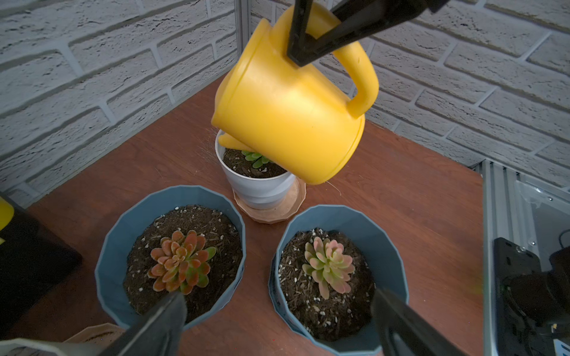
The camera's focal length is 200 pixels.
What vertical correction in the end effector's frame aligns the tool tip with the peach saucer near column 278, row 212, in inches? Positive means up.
-4.9
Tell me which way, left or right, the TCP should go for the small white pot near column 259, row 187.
left
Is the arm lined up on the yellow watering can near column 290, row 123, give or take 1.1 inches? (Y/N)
N.
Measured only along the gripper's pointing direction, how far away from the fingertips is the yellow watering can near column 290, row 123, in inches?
4.1
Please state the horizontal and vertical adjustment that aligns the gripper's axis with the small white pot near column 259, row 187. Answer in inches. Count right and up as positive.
-1.2, -1.7
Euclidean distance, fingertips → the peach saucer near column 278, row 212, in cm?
27.3
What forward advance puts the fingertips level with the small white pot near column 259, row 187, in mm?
184
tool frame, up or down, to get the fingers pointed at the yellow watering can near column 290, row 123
up
